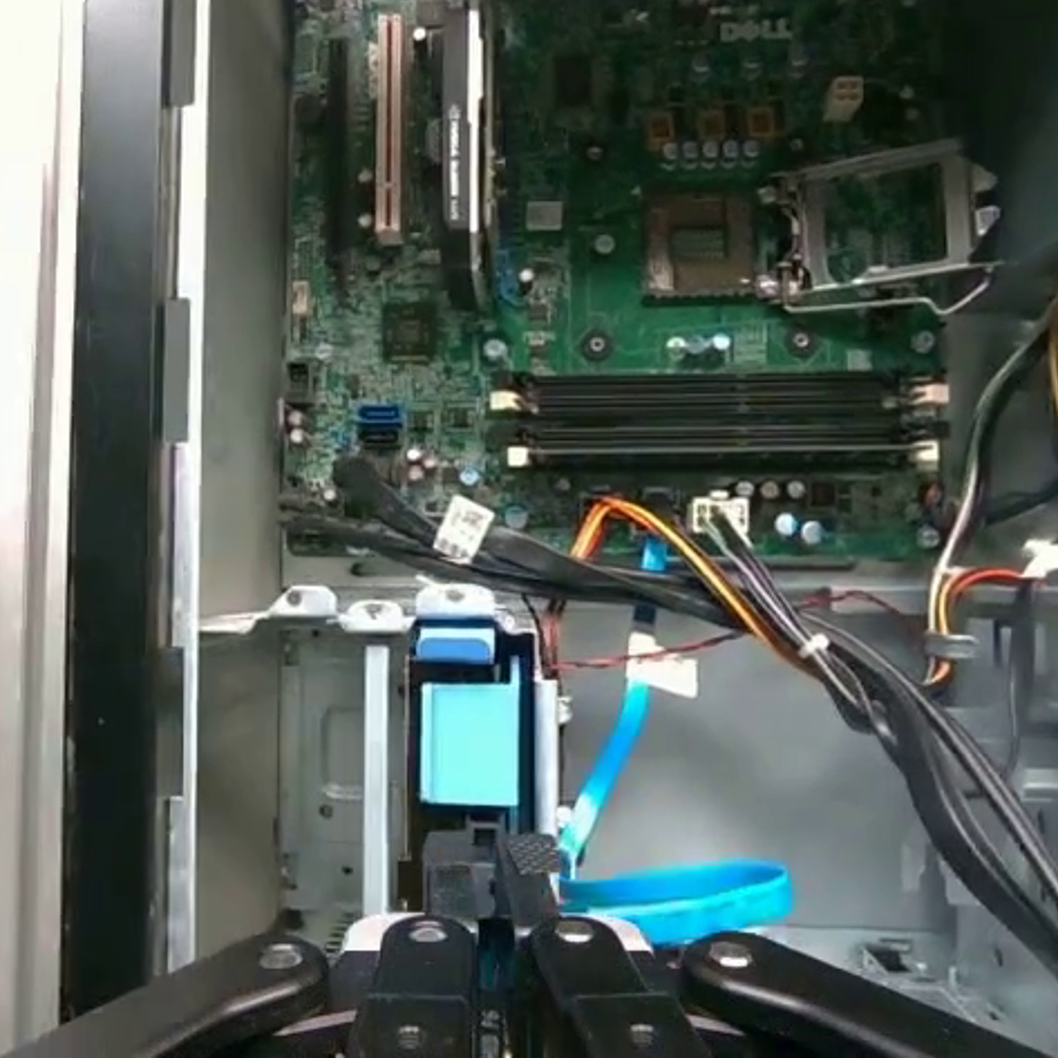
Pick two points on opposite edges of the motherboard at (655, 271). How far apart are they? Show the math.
Physical span ≈ 24.7 cm
Edge pixels: (292, 263), (963, 278)
Apparent span = √((963 − 292)² + (278 − 263)²) = 671 px
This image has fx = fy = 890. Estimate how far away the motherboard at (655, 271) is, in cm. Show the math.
Distance from the camera = focal length × physical span / apparent span = 890 × 24.7 / 671 = 32.8 cm
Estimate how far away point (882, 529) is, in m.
0.326
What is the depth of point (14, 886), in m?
0.371
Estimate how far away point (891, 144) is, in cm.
32.8
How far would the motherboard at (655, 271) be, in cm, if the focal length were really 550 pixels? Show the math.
Distance from the camera = focal length × physical span / apparent span = 550 × 24.7 / 671 = 20.2 cm
